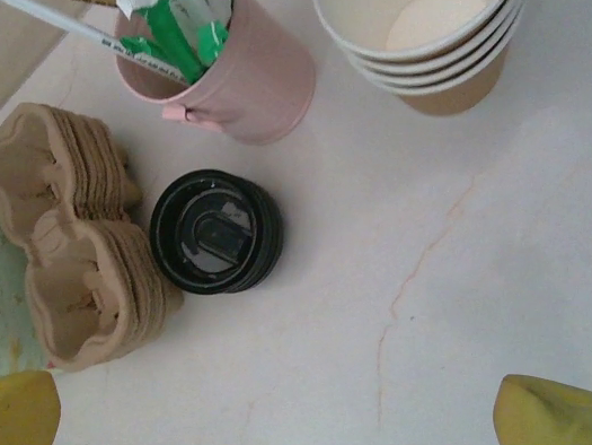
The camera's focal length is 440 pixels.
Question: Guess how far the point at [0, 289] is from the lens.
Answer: Approx. 35.0 centimetres

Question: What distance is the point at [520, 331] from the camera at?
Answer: Approx. 27.4 centimetres

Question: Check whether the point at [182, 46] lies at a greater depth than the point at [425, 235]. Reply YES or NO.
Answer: NO

